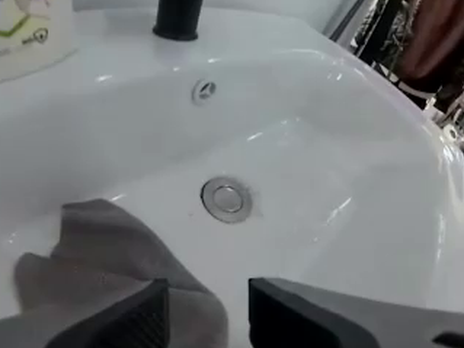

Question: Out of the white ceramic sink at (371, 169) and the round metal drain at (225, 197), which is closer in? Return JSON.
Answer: {"value": "round metal drain"}

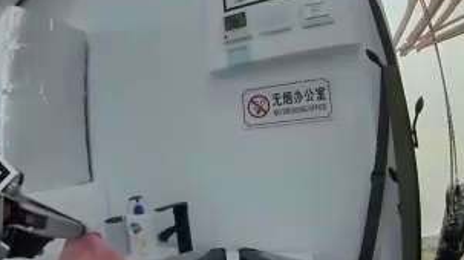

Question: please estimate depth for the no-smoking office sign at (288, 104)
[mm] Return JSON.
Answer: {"value_mm": 635}

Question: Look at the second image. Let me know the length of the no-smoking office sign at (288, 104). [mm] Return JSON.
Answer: {"value_mm": 255}

